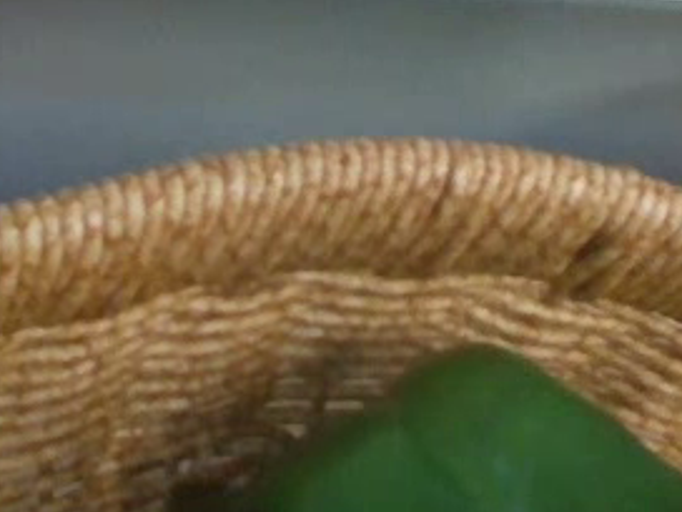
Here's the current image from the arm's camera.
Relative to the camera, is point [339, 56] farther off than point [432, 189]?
yep
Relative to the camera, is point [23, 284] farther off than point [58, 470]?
nope
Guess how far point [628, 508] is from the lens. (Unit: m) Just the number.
0.194
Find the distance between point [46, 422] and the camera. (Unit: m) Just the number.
0.209
